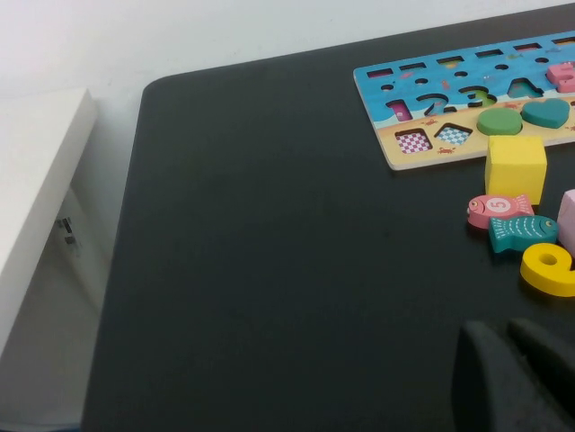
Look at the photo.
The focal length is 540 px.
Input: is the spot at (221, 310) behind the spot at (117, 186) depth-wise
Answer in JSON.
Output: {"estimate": false}
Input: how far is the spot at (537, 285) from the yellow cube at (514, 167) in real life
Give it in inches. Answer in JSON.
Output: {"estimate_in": 3.5}
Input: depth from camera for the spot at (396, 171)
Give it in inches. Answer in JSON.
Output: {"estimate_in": 17.0}
